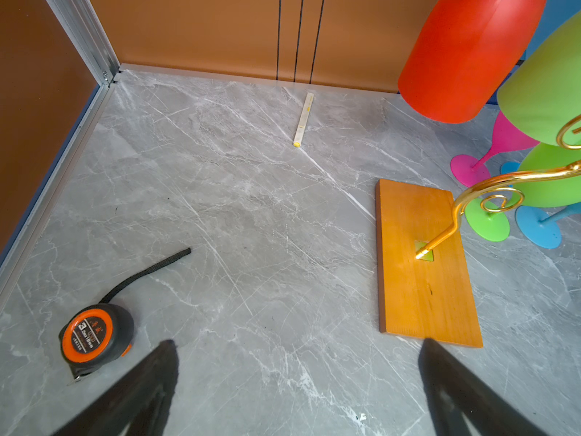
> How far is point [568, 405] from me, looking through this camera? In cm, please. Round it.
28 centimetres
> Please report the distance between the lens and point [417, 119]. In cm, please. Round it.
49 centimetres
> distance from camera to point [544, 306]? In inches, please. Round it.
13 inches
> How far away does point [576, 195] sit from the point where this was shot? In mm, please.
263 millimetres
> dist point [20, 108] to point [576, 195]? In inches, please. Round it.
28 inches
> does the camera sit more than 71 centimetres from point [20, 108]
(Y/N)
N
